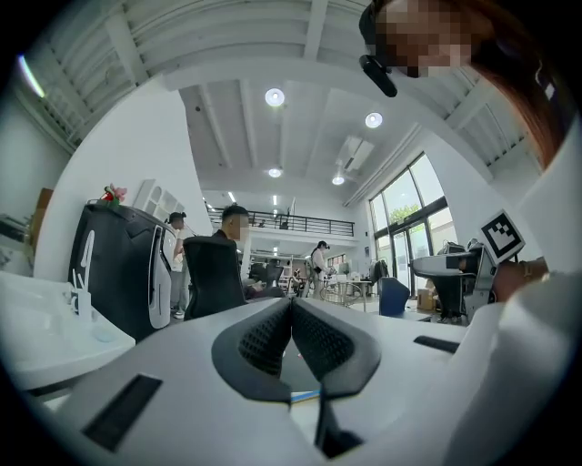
**Question:** Depth-wise, how much farther is the spot at pixel <276, 253> than the spot at pixel <294, 139>, in m? Tell me briefly.
**Answer:** Something like 2.05 m.

**Question:** Can you tell if the spot at pixel <165, 264> is more than 2 m away from the camera? Return a boolean.
**Answer:** false

**Question:** How much distance separates the camera from the spot at pixel <208, 271>, in m? Tell me briefly.
**Answer:** Estimated at 0.75 m.

**Question:** Tell which is farther away: the spot at pixel <183, 186> or the spot at pixel <166, 239>. Tell me briefly.
**Answer:** I'd go with the spot at pixel <183, 186>.

**Question:** Depth to the spot at pixel <375, 275>, please. Give it in m. Tell me briefly.
**Answer:** 4.58 m, roughly.

